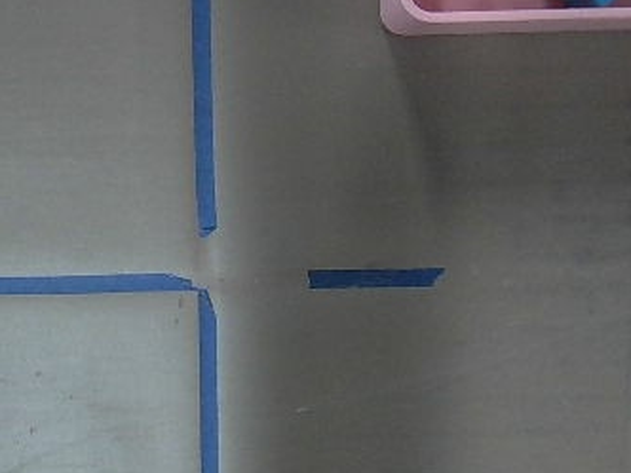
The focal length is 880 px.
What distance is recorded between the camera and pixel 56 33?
0.464 metres

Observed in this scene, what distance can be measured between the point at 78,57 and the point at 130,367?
17.2 cm

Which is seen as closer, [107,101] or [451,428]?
[107,101]

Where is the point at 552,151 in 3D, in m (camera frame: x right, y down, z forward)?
(0.126, -0.045, 0.495)

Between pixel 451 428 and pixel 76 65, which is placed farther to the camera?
pixel 451 428

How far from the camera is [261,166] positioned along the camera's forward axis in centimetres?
48.1

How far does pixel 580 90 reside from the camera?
494 mm

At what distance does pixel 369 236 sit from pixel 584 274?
0.120 m

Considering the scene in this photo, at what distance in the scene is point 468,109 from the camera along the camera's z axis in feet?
1.604

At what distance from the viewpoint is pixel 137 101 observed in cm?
47.2

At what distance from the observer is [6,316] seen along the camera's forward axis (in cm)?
47.4

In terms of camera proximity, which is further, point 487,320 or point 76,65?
point 487,320

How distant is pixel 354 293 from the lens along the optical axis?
1.613 ft

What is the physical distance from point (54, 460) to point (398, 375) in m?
0.201

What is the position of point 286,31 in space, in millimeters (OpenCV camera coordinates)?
(-16, -109, 476)

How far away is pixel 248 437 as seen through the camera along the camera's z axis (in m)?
0.493

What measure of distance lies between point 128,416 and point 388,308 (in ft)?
0.519

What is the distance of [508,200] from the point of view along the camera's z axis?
1.625 ft

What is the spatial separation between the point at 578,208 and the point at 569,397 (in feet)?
0.348

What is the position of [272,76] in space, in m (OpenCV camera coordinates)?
(-0.023, -0.085, 0.478)

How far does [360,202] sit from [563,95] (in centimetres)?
12.1
